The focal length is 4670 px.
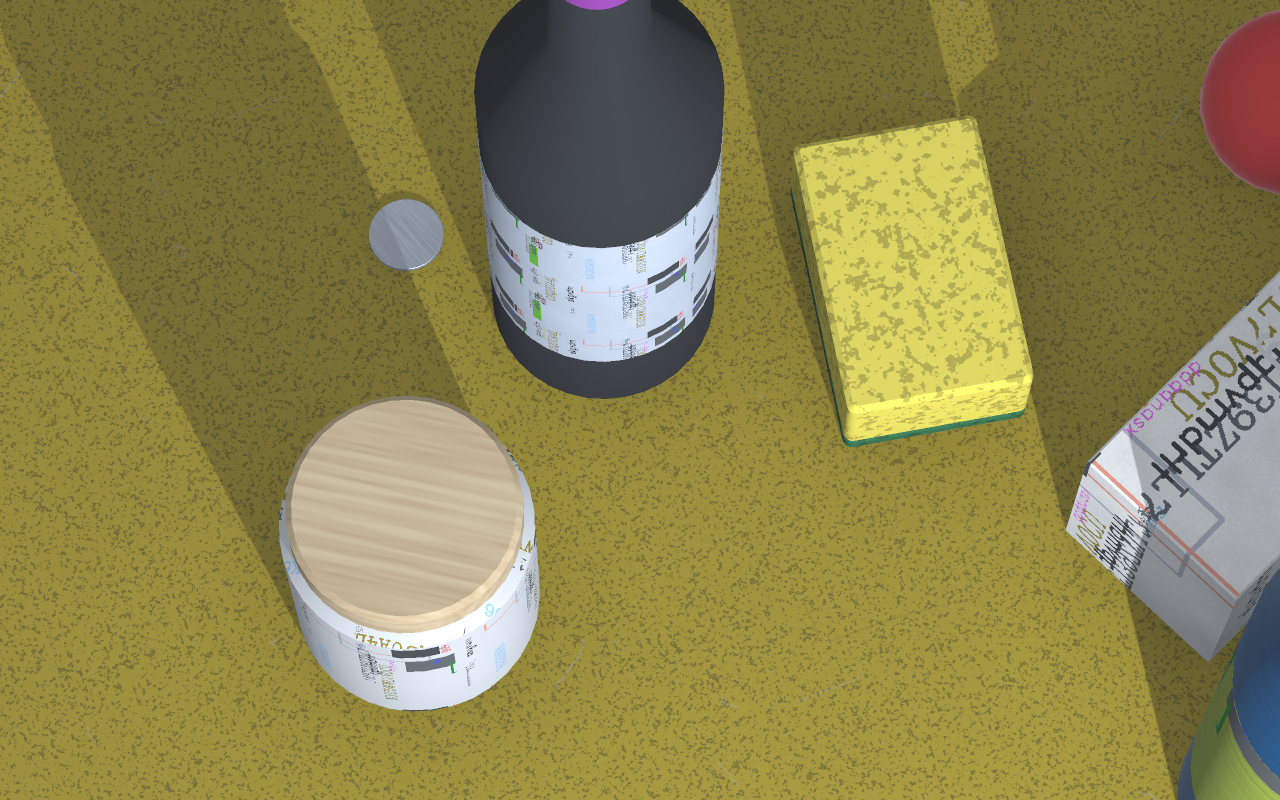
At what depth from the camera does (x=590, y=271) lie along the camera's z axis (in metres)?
1.46

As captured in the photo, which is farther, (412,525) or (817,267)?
(817,267)

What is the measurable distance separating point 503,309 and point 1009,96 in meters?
0.20

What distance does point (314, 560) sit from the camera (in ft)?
4.77

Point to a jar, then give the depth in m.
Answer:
(411, 553), 1.456 m

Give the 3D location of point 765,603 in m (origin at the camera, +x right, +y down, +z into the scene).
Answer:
(0.042, 0.068, 1.560)

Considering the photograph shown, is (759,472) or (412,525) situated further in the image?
(759,472)

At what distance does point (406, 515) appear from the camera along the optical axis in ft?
4.79

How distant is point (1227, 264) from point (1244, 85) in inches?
2.72

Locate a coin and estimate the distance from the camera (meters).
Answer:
[406, 235], 1.598 meters

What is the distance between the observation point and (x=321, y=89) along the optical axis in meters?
1.62

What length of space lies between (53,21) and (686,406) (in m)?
0.26

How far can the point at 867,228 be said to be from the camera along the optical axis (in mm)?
1559

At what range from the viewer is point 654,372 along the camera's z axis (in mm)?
1569

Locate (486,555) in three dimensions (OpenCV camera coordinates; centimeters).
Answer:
(-4.8, 4.8, 145.5)

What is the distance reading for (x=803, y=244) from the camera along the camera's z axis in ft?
5.22

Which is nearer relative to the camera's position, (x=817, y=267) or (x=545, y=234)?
(x=545, y=234)

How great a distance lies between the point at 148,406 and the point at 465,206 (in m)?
0.13

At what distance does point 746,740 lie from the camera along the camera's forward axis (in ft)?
5.07
